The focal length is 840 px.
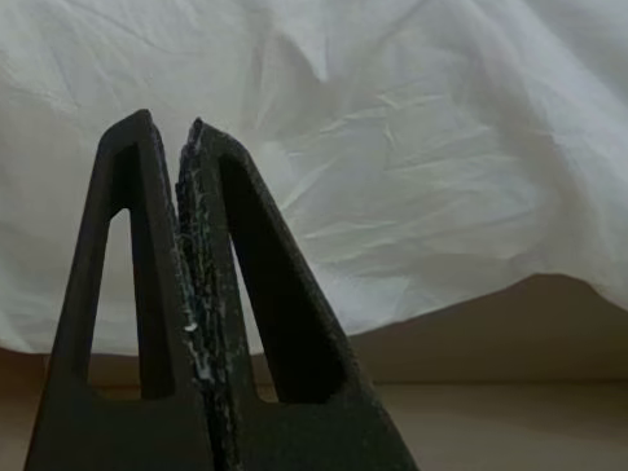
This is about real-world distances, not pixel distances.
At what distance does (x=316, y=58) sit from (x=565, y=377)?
636 millimetres

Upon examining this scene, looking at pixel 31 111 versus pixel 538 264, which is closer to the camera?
pixel 31 111

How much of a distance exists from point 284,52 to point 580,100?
0.211 metres

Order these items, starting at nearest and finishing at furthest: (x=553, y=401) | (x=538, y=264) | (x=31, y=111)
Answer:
(x=31, y=111)
(x=538, y=264)
(x=553, y=401)

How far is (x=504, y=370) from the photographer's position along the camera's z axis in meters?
1.048

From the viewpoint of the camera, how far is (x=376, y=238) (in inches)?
26.98

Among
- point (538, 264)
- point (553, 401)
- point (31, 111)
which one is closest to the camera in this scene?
point (31, 111)

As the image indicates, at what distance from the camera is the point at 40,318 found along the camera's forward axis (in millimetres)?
651

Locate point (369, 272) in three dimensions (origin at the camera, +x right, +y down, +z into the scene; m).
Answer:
(0.038, 0.028, 0.708)

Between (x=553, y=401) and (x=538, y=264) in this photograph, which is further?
(x=553, y=401)

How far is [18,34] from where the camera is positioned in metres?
0.548

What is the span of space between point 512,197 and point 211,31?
260 mm

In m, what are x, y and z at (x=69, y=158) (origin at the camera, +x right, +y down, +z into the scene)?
(-0.175, -0.055, 0.573)

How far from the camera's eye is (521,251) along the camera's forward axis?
2.337ft

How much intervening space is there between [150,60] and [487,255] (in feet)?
1.030

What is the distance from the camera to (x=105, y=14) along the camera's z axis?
21.85 inches

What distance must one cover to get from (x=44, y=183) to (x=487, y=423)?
2.076 feet

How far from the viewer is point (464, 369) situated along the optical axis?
1036 mm

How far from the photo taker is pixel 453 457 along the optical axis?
986mm

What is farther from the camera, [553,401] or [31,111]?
[553,401]

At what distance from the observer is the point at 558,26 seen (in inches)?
24.30

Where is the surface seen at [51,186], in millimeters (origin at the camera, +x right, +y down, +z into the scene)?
(-191, -35, 583)

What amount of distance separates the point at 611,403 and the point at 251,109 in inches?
26.58
